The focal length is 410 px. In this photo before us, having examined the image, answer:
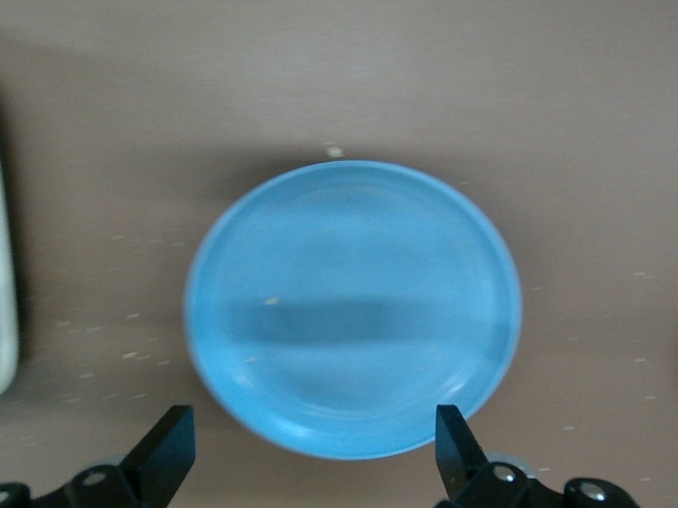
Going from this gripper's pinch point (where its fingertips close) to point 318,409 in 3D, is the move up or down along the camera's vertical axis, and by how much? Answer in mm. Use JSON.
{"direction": "down", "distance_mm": 42}

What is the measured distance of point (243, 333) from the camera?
0.873 feet

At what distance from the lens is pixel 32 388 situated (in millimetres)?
286

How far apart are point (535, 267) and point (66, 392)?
333 millimetres

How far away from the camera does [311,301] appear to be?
263mm

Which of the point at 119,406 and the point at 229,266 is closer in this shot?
the point at 229,266

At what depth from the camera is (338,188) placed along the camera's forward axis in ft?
0.764

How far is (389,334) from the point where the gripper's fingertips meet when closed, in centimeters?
11.4

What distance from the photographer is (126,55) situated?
222 millimetres

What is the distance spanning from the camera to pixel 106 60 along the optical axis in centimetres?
22.3

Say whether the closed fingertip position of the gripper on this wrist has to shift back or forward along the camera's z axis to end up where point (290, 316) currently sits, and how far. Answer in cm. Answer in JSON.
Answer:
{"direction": "forward", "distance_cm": 10.1}

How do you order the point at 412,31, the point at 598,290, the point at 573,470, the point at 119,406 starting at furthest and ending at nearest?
the point at 573,470, the point at 119,406, the point at 598,290, the point at 412,31

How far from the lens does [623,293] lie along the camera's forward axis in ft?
0.892

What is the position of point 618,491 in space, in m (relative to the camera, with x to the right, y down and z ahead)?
(0.064, 0.054, 0.094)

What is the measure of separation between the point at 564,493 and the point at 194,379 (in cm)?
24.5

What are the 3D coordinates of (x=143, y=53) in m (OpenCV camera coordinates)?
(-0.109, -0.112, 0.222)

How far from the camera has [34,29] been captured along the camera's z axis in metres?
0.217

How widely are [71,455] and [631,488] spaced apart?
1.428ft

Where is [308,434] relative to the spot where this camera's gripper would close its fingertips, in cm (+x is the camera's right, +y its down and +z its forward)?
(-1.3, 5.8, 11.5)

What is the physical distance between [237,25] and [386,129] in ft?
0.319

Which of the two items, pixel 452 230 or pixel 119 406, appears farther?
pixel 119 406

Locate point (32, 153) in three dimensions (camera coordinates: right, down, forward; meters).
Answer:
(-0.181, -0.061, 0.237)

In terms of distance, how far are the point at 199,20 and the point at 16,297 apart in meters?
0.210

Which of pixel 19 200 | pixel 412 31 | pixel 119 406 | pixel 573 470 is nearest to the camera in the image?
pixel 412 31

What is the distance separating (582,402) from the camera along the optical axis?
0.299m

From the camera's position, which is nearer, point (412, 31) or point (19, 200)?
point (412, 31)

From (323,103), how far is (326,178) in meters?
0.044
